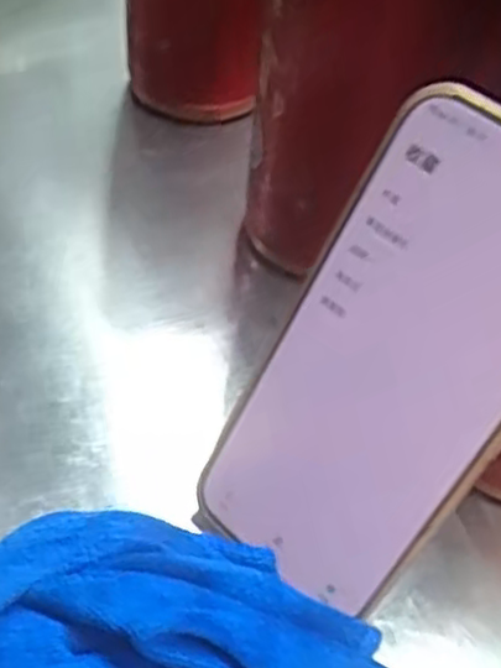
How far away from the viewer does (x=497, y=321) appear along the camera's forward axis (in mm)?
246

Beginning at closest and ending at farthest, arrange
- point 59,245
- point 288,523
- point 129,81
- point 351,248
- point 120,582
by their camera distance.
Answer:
point 120,582
point 351,248
point 288,523
point 59,245
point 129,81

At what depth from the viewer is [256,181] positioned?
40.2cm

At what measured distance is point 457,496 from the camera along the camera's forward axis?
260 millimetres

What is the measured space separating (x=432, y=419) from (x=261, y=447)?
0.203 ft

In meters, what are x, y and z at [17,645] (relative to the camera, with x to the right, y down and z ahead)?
(-0.063, 0.084, 0.233)

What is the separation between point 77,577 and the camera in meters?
0.244

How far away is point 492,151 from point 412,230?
29mm

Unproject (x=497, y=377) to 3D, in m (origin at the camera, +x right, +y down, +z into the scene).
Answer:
(0.066, 0.012, 0.247)

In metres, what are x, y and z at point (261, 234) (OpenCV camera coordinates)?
(0.005, -0.045, 0.424)

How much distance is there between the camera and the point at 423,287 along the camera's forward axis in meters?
0.258

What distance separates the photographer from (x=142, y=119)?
1.535 ft

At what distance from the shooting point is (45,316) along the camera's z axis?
1.227 ft

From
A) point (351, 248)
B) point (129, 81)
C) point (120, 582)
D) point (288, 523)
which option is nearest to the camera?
point (120, 582)

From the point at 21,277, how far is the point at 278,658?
211 mm

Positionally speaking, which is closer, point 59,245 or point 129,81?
point 59,245

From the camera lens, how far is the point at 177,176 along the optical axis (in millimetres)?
457

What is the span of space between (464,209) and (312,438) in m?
0.084

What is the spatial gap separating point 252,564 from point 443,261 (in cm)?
10.9

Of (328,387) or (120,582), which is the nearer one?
(120,582)

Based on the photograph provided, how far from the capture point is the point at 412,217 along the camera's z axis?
25.9 cm

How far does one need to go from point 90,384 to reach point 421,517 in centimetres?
15.1

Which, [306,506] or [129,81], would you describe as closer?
[306,506]
